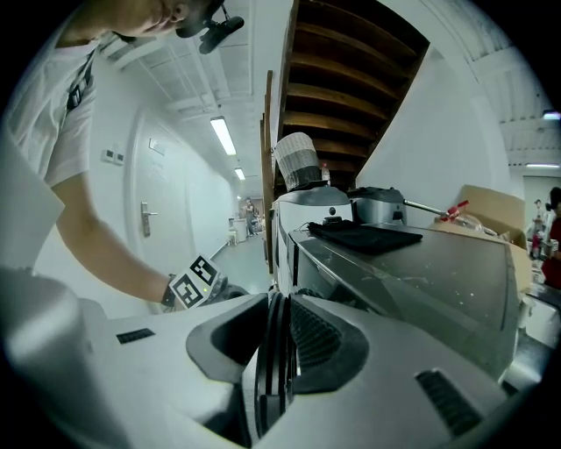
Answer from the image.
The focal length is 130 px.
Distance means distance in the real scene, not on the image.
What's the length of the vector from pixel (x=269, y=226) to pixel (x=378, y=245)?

1.65 metres

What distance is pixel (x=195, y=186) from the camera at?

2.00 metres

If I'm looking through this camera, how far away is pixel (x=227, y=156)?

3.13 metres

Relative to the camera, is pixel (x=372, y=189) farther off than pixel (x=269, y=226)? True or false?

false

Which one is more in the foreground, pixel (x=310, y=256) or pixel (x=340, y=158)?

pixel (x=310, y=256)

